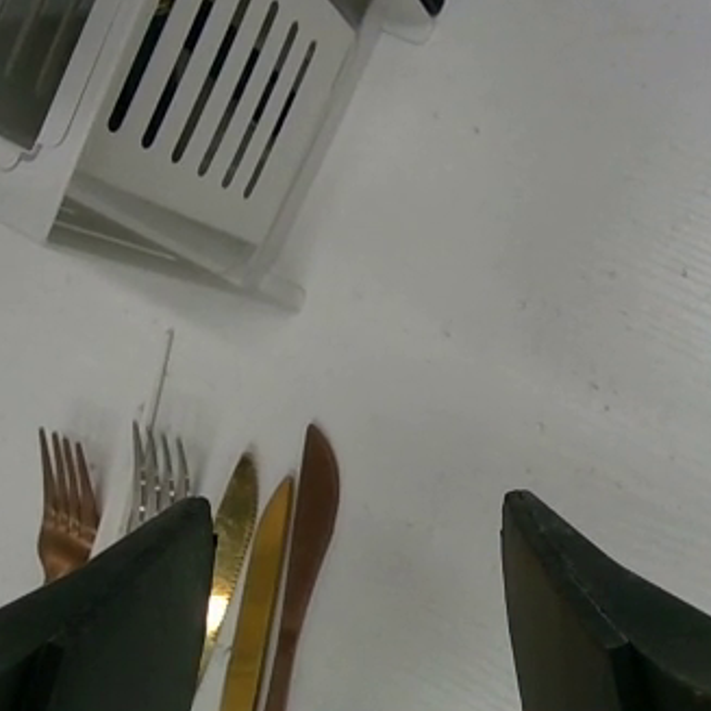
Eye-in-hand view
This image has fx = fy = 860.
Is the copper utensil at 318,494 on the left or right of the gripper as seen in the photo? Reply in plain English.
Left!
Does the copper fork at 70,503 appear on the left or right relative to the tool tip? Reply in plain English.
left
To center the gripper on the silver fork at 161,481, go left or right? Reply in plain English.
Going by the photo, left.
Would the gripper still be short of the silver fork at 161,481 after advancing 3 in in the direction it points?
Yes.
